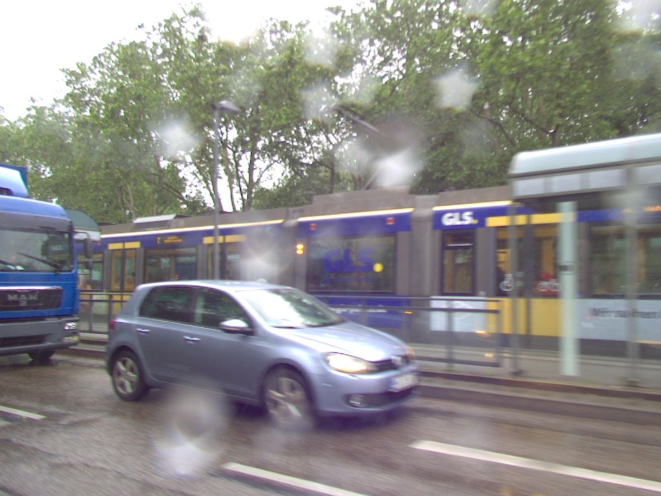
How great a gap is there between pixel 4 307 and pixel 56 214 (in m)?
1.93

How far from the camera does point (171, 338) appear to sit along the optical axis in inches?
247

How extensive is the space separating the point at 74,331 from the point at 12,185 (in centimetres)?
310

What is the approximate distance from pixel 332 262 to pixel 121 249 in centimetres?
780

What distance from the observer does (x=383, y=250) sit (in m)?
11.2

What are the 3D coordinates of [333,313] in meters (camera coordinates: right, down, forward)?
(0.04, 0.79, 6.74)

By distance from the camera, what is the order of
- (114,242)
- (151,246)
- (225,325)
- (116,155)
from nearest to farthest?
1. (225,325)
2. (151,246)
3. (114,242)
4. (116,155)

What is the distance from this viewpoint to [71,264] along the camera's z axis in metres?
10.1

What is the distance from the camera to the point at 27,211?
978cm

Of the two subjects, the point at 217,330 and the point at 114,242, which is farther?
the point at 114,242

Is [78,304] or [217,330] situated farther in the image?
[78,304]

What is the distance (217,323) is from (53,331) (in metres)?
4.71

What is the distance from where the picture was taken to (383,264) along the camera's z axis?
440 inches

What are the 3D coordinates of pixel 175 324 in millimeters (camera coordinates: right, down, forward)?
(-1742, 842, 6174)

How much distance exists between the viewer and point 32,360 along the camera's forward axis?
1063 centimetres

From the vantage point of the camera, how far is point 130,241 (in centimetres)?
1611

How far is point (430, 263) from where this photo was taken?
10.6 metres

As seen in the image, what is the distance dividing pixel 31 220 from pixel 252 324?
6.14 m

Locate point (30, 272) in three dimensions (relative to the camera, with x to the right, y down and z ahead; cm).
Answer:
(-519, 42, 956)

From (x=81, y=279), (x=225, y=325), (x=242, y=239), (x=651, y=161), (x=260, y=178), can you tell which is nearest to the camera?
(x=225, y=325)

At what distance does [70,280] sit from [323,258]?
5.02m

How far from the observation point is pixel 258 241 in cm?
1319
